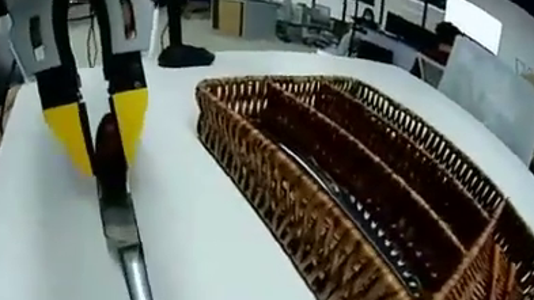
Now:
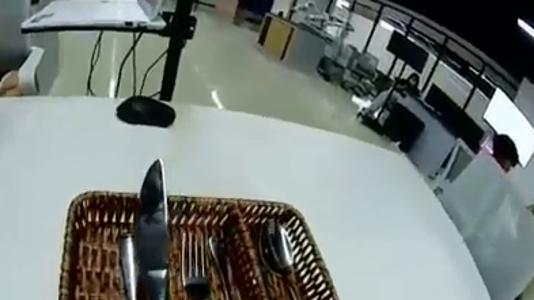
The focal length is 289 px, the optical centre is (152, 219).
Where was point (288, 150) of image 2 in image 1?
[312, 67]
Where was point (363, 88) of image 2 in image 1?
[324, 40]
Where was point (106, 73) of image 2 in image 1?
hidden
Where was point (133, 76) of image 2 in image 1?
hidden
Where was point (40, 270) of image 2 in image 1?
[183, 167]
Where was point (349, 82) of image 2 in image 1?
[310, 37]
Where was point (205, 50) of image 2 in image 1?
hidden
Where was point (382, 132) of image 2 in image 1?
hidden
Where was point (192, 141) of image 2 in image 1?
[238, 70]
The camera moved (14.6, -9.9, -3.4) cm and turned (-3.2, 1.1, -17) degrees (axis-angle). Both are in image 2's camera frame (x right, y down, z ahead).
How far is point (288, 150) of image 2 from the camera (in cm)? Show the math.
Same point in image 1: (312, 67)
Lens distortion: too large to triangulate
Estimated depth ≈ 50.0 cm
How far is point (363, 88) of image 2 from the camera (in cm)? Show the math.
Same point in image 1: (324, 40)
Lens distortion: too large to triangulate
Estimated depth ≈ 383.7 cm
